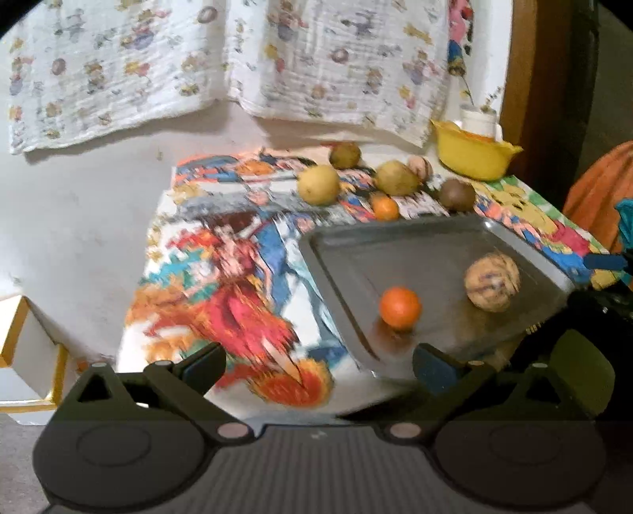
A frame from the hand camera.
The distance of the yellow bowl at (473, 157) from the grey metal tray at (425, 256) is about 364 mm.
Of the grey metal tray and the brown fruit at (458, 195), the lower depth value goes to the grey metal tray.
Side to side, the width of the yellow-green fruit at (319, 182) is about 56 mm.
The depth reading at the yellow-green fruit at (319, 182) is 364 mm.
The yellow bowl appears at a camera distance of 518 mm.
